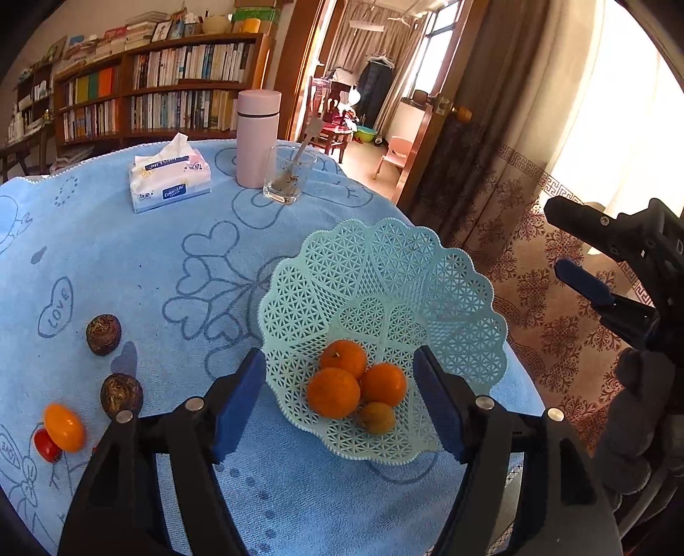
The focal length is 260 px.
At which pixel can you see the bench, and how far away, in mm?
(150,265), 239 mm

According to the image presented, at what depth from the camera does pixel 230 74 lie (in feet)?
2.857

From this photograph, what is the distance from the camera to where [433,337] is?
268mm

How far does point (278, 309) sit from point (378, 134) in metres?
4.503

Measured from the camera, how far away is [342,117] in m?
2.764

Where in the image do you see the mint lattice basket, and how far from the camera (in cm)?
(449, 278), 27.4 cm

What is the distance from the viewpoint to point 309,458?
0.168 metres

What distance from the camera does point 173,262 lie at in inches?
9.94

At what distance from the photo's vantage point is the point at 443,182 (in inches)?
39.34

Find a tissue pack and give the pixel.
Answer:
[170, 180]

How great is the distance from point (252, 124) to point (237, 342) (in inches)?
11.65

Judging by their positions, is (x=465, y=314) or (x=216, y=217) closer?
(x=465, y=314)

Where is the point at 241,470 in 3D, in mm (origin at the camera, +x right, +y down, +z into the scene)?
(-72, 138, 147)

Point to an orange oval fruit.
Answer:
(64,427)

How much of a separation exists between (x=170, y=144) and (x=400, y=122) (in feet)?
13.477

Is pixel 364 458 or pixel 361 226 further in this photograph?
pixel 361 226

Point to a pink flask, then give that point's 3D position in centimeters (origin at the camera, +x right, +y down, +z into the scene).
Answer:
(257, 137), at (-12.0, -21.2, 33.2)

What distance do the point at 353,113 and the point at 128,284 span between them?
3.578 meters

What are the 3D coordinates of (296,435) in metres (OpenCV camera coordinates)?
(-0.034, 0.119, 0.178)

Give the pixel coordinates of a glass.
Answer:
(289, 175)

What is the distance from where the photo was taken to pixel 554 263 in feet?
1.882

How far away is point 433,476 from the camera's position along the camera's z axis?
0.170 metres

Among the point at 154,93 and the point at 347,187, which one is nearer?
the point at 347,187
